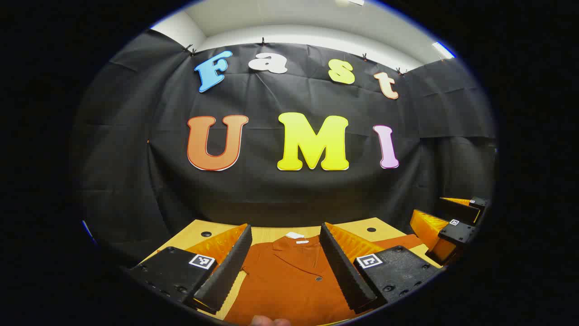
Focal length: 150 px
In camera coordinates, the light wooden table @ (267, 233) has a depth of 61.8 cm.
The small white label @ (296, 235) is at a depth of 61.3 cm.
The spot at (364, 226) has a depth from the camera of 66.0 cm.
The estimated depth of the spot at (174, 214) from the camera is 59.5 cm.
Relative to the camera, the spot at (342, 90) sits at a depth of 70.0 cm.
